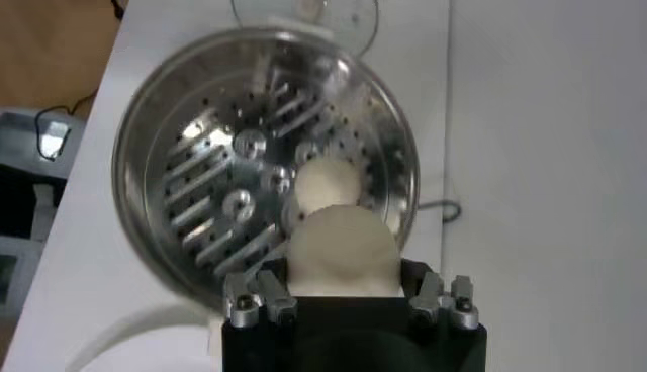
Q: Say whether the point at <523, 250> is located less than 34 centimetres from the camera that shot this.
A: Nope
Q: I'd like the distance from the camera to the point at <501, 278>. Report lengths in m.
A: Roughly 0.583 metres
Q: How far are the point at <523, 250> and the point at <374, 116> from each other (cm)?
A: Roughly 42.1 centimetres
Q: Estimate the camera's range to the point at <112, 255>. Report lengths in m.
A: Roughly 0.470 metres
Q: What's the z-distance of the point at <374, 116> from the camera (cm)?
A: Roughly 38.4 centimetres
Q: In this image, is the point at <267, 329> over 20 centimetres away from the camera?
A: Nope
